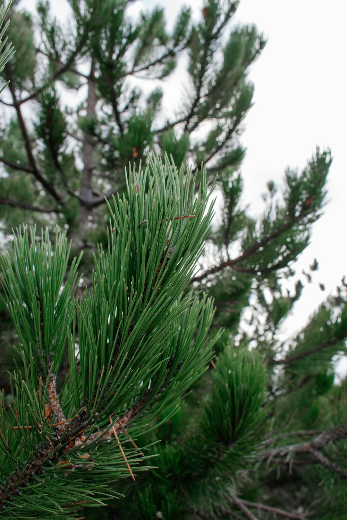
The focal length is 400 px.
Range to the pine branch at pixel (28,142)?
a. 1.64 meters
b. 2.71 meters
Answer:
a
